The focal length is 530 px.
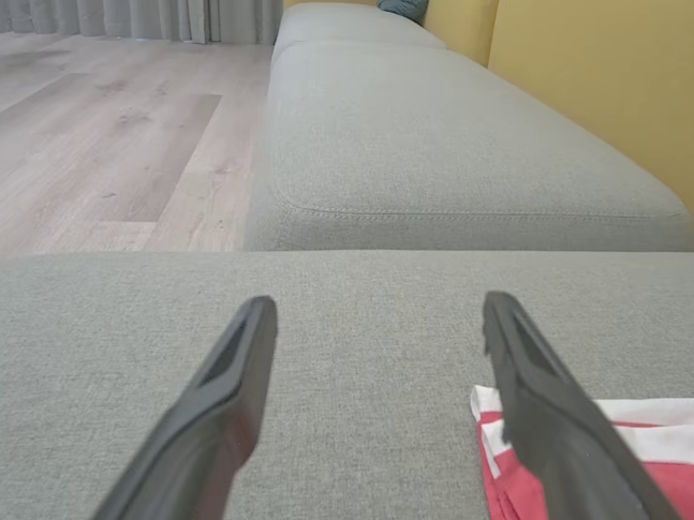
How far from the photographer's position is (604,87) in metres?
0.920

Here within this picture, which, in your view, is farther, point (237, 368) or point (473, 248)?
point (473, 248)

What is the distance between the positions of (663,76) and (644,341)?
2.063 feet

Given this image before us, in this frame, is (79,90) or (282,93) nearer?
(282,93)

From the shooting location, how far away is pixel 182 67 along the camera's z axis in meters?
2.748

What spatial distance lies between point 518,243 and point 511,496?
41.8cm

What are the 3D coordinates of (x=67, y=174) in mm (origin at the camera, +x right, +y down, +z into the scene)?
(-761, -235, 1462)

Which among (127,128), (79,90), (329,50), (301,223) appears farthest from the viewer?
(79,90)

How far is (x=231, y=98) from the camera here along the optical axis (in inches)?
89.50

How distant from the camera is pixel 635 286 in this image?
0.381 metres

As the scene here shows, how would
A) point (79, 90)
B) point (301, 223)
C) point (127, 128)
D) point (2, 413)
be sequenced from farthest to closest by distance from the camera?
point (79, 90)
point (127, 128)
point (301, 223)
point (2, 413)

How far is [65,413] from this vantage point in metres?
0.261

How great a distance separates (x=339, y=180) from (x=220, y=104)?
1.728m

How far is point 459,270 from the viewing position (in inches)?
15.80

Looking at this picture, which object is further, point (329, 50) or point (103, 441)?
point (329, 50)

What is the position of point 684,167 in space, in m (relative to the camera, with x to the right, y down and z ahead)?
(0.479, -0.131, 0.710)

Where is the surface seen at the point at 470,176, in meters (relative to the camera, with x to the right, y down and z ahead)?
(0.150, -0.101, 0.626)

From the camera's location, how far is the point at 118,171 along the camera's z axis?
4.913ft

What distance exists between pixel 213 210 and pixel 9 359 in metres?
1.037

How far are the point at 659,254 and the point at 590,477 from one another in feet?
1.514

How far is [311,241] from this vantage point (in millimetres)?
574

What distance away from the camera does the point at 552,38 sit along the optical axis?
44.46 inches

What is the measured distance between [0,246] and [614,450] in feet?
4.211
